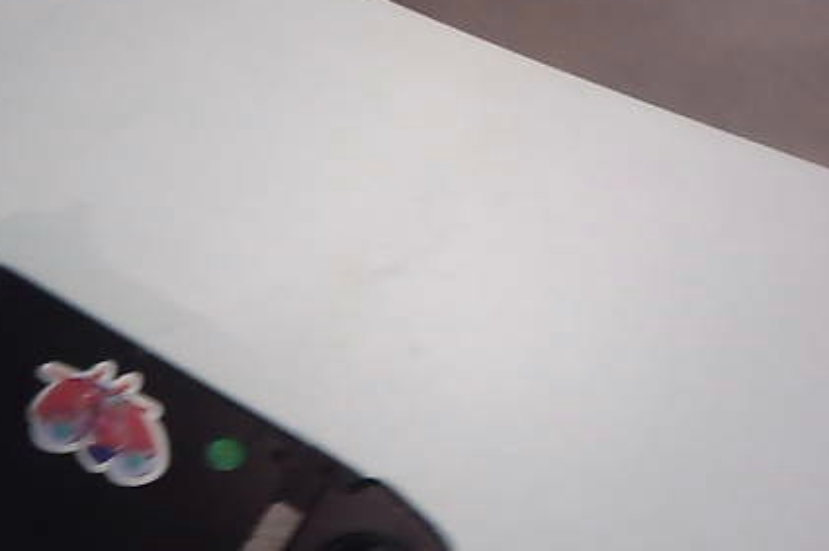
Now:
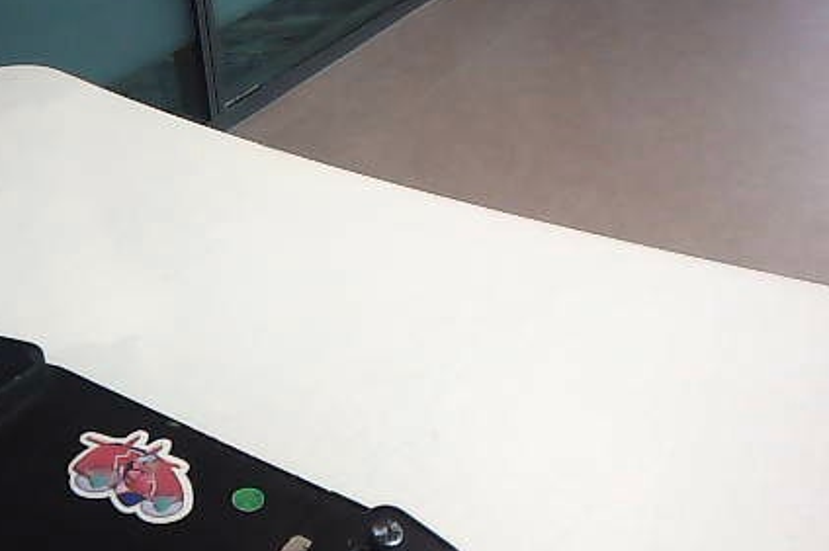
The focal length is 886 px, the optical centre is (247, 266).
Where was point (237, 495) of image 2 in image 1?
[215, 448]
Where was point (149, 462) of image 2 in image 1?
[117, 403]
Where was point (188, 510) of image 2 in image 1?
[163, 469]
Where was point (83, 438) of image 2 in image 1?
[40, 372]
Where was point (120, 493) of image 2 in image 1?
[88, 445]
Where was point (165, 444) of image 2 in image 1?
[133, 380]
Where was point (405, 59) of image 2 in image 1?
out of view
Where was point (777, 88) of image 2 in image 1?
out of view
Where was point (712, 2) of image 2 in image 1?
out of view
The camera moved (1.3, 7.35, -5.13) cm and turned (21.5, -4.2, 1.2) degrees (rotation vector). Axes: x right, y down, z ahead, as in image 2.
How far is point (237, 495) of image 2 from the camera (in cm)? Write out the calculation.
Same point in image 1: (215, 448)
Lens distortion: small
With the camera's turn undone = (215, 448) rotated by (-21.5, 4.2, -1.2) degrees = (289, 844)
Disparity in y = 844 − 495 = 349 px
Pixels from centre = 844 − 266 = 578 px
Depth = (focal length × move down − pixels from centre × move ahead) / disparity = (886 × 7.35 − 578 × (-5.13)) / 349 = (6512.1 − (-2965.14)) / 349 = 9477.24 / 349 = 27.2 cm
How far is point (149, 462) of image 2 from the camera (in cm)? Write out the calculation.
Same point in image 1: (117, 403)
Lens distortion: small
With the camera's turn undone = (117, 403) rotated by (-21.5, 4.2, -1.2) degrees = (177, 783)
Disparity in y = 783 − 462 = 321 px
Pixels from centre = 783 − 266 = 517 px
Depth = (focal length × move down − pixels from centre × move ahead) / disparity = (886 × 7.35 − 517 × (-5.13)) / 321 = (6512.1 − (-2652.21)) / 321 = 9164.31 / 321 = 28.5 cm
